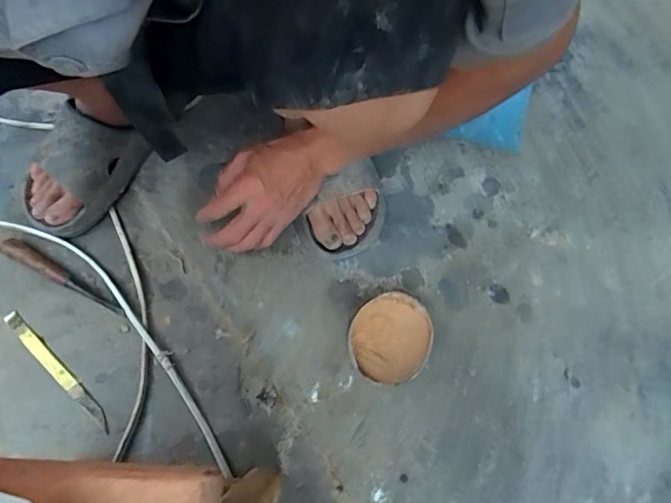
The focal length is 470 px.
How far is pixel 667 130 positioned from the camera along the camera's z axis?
0.646 metres

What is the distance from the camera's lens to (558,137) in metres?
0.647

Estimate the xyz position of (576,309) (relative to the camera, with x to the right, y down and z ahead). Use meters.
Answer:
(0.284, 0.068, 0.561)

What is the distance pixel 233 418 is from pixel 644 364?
0.466 m

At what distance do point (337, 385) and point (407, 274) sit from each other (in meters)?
0.155

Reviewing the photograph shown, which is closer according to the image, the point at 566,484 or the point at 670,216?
the point at 566,484

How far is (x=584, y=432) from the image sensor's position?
512 mm

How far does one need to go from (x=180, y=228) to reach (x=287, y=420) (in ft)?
0.872

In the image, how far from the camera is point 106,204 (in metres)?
0.594

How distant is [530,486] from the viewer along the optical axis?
49.4cm

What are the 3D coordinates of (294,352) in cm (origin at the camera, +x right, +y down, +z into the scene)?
(-4.7, 11.6, 54.3)

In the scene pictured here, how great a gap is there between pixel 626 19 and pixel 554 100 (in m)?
0.190

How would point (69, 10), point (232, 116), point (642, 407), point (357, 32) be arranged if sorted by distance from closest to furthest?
point (357, 32)
point (69, 10)
point (642, 407)
point (232, 116)

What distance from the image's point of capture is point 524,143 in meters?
0.638

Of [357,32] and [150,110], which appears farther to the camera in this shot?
[150,110]

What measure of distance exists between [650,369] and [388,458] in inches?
12.31

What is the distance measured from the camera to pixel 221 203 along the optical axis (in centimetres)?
50.6

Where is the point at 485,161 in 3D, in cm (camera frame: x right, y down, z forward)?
(19.9, -11.9, 62.8)

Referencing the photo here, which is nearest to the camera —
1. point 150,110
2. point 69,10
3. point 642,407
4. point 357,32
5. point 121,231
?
point 357,32

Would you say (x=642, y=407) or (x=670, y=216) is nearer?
(x=642, y=407)

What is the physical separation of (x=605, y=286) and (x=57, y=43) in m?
0.589

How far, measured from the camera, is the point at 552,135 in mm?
648

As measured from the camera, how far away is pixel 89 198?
0.576 m
